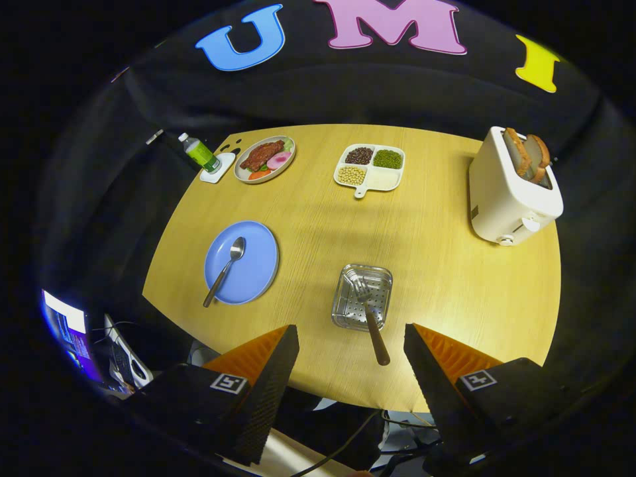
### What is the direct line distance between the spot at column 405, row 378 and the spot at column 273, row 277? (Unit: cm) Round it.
roughly 33 centimeters

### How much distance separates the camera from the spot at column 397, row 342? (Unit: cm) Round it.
roughly 31 centimeters

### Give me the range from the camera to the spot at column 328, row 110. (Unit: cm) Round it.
roughly 62 centimeters

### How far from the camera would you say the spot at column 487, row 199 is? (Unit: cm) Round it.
roughly 27 centimeters

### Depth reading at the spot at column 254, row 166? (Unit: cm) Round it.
roughly 60 centimeters

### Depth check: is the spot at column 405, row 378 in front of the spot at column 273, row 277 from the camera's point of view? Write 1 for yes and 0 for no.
1

